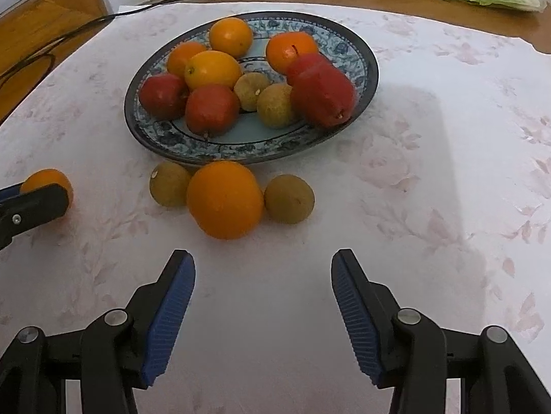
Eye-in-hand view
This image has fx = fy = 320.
[request] how wide would u say the orange at pixel 226,197 is
(in millimetres) Tell me briefly.
[reply] The orange at pixel 226,197: about 32 mm.
[request] Give the depth of the orange at pixel 226,197 relative to the camera. (in millimetres) Tell me briefly.
[reply] Somewhere near 131 mm.
[request] Please tell me the depth of the blue-patterned plate as seen from the camera. (in millimetres) Tell me briefly.
[reply] 180 mm from the camera.
